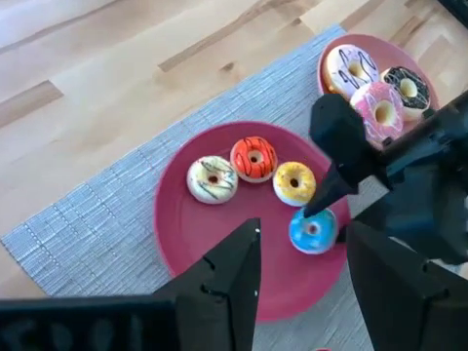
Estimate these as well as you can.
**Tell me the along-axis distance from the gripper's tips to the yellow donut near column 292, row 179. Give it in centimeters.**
24.5 centimeters

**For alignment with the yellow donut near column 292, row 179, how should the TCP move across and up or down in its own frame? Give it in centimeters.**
right 0.4 centimeters; down 7.0 centimeters

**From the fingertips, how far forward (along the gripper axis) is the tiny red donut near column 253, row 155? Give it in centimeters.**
24.6 centimeters

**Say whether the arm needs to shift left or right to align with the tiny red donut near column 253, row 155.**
left

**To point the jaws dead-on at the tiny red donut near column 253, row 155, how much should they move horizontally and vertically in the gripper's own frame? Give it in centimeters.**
left 4.0 centimeters; down 4.1 centimeters

